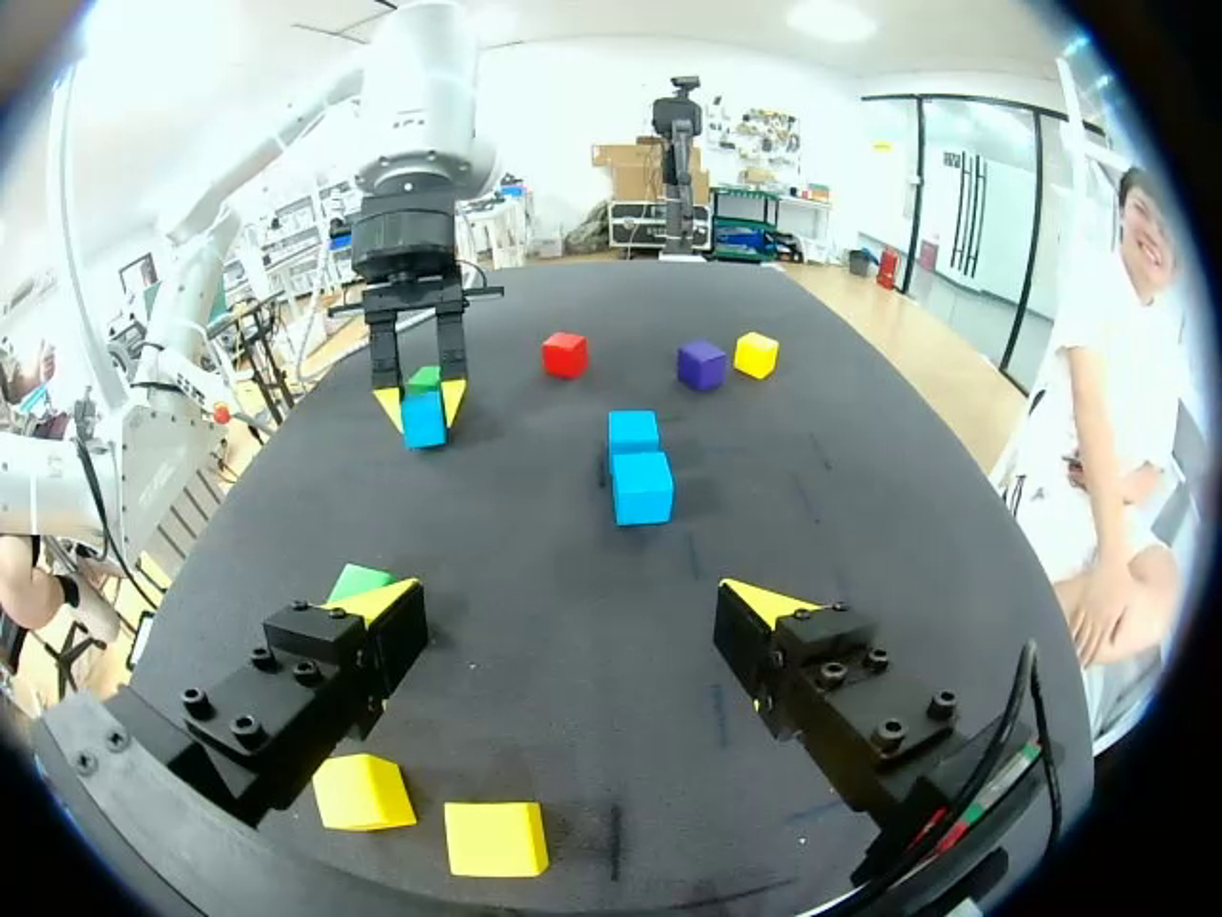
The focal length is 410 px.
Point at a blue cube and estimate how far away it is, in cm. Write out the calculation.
Location: (642, 486)
Edge pixels: (641, 454), (645, 525)
Size in the image = √((645 - 641)² + (525 - 454)²) = 71 px
Real size ≈ 4.0 cm
Distance from the camera = focal length · real size / size in the image = 410 · 4.0 / 71 = 23.1 cm
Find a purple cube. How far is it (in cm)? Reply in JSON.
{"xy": [701, 362], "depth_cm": 31.8}
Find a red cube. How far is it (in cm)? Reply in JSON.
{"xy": [566, 358], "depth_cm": 34.9}
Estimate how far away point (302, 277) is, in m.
3.763
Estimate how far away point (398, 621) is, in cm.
8.2
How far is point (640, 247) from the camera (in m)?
3.505
